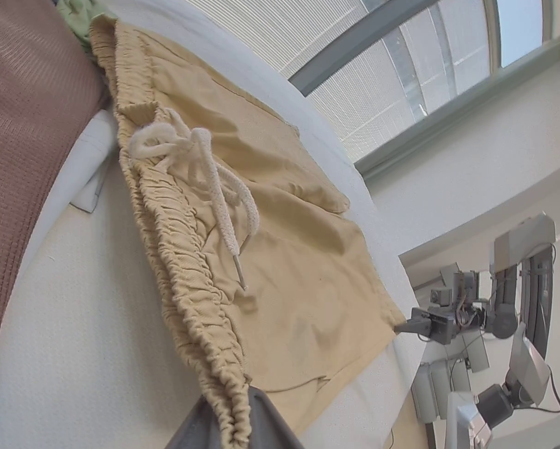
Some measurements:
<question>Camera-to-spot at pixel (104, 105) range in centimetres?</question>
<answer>14.3 centimeters</answer>
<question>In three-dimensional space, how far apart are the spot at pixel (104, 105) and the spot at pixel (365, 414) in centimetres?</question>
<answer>41.4 centimeters</answer>
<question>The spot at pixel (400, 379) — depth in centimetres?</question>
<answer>40.1 centimeters</answer>
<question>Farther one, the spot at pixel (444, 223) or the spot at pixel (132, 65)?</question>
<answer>the spot at pixel (444, 223)</answer>
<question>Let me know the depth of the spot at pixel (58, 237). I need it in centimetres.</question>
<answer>8.8 centimeters</answer>
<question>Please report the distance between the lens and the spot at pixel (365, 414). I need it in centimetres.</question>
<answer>23.5 centimeters</answer>
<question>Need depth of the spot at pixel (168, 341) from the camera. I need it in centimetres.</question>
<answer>10.8 centimeters</answer>
